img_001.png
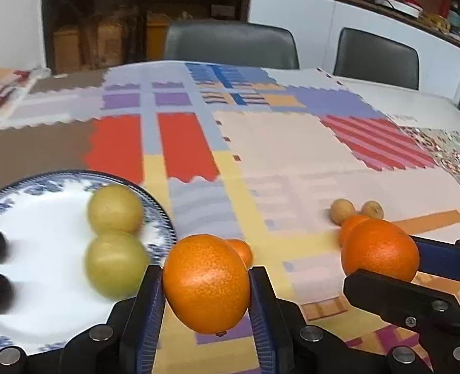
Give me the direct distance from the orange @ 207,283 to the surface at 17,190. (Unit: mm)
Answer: 270 mm
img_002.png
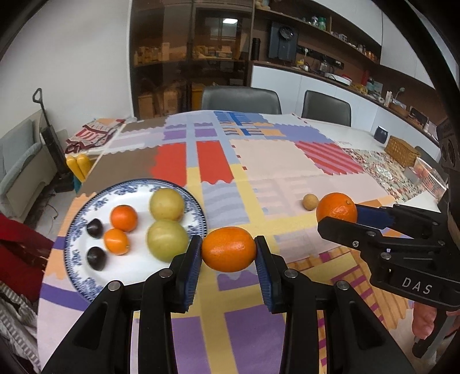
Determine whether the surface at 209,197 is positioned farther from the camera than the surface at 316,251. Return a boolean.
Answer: true
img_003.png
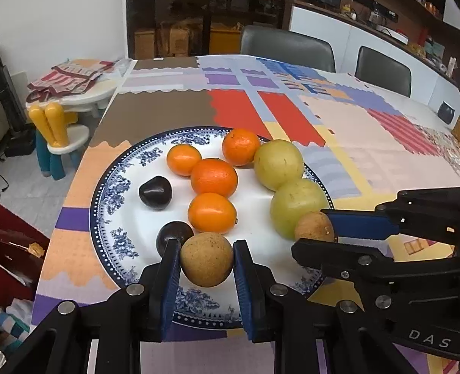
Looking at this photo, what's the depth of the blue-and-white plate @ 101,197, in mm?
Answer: 178 mm
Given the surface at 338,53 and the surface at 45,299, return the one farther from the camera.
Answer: the surface at 338,53
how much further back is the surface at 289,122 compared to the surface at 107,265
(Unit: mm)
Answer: 208 mm
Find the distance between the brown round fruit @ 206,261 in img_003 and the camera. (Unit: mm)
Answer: 102 mm
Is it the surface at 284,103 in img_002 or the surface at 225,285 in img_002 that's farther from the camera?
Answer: the surface at 284,103 in img_002
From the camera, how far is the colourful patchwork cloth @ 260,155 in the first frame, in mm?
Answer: 402 mm
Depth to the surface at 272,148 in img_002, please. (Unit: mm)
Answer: 433 mm
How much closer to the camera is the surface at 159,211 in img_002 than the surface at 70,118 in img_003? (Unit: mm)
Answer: 780 mm
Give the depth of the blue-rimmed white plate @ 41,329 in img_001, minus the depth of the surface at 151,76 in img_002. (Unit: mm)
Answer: -829 mm
